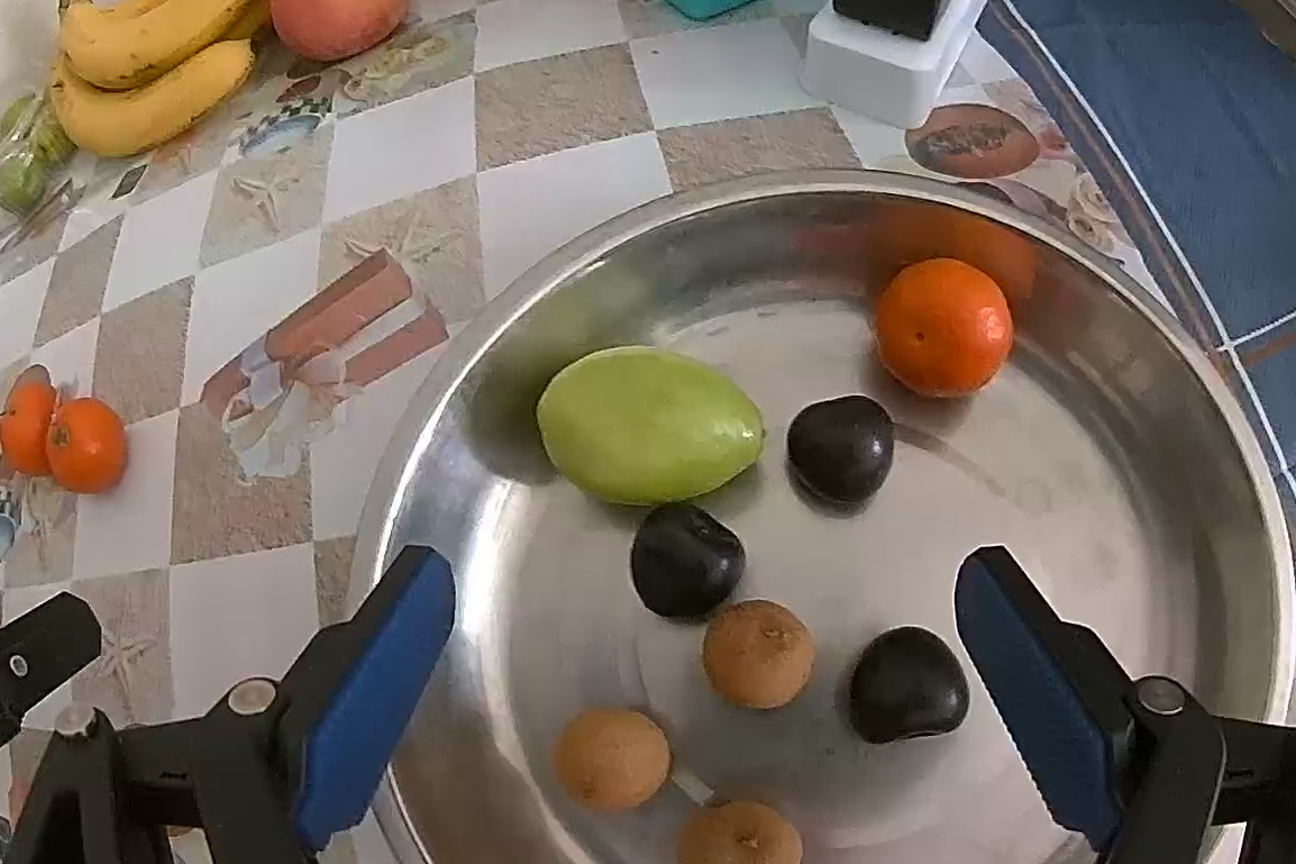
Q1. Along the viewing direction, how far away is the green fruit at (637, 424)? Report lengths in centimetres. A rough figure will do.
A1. Roughly 16 centimetres from the viewpoint.

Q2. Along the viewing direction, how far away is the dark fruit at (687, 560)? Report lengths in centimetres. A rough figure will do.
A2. Roughly 15 centimetres from the viewpoint.

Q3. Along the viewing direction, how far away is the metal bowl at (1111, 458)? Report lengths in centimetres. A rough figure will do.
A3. Roughly 17 centimetres from the viewpoint.

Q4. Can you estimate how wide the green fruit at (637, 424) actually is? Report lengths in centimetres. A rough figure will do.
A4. It measures about 4 centimetres.

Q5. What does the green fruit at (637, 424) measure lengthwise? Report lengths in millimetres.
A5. Best guess, 53 millimetres.

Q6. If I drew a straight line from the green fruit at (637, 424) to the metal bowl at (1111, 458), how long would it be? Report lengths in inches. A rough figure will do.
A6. It's about 5 inches.

